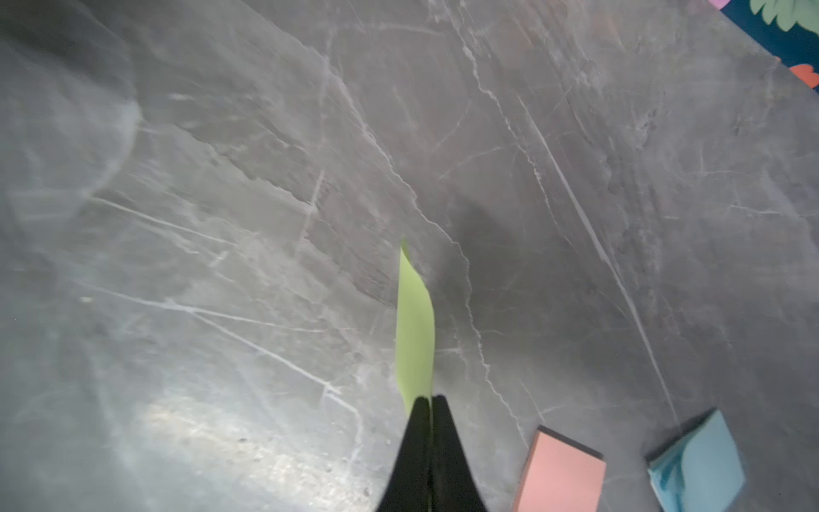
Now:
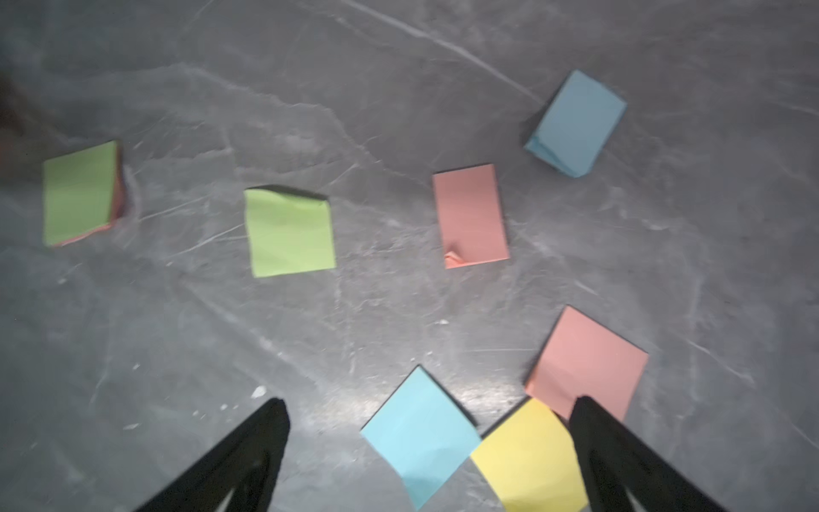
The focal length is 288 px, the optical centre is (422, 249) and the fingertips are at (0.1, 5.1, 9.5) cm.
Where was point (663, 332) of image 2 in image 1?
out of view
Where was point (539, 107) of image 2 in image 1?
[673, 425]
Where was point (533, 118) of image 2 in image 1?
[664, 435]
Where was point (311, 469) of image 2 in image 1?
out of view
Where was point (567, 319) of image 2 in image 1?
out of view
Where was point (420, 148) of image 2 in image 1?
[540, 385]
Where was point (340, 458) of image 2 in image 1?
out of view
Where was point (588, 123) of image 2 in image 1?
[712, 483]
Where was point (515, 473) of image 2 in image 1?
out of view
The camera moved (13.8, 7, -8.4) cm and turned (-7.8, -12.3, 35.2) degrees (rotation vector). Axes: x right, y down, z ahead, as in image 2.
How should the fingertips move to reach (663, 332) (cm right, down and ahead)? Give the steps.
Match in image 1: out of view, so can't triangulate
Depth ≈ 23.6 cm
Right of the camera ≈ 19.8 cm
Down from the camera ≈ 6.4 cm
Offset = (right, down, depth) - fingertips = (19.8, 6.4, 23.6) - (0.1, 5.1, 9.5) = (19.7, 1.3, 14.1) cm
Between the fingers? no
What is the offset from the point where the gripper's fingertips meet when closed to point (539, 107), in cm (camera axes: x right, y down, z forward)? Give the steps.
Match in image 1: (673, 425)
Lens distortion: small
With the camera's turn undone = (673, 425) rotated by (7.8, 12.3, -35.2) degrees = (858, 184)
Disparity in x = 858 - 539 = 319 px
Pixels from centre = 858 - 422 = 436 px
Depth = (focal length · move right - pixels from centre · move ahead) / disparity = (288 · 13.8 - 436 · (-8.4)) / 319 = (3974.4 - (-3662.4)) / 319 = 7636.8 / 319 = 23.9 cm
Right of the camera ≈ 9.7 cm
Down from the camera ≈ -11.0 cm
Offset = (right, down, depth) - fingertips = (9.7, -11.0, 23.9) - (0.1, 5.1, 9.5) = (9.6, -16.1, 14.4) cm
Between the fingers? no
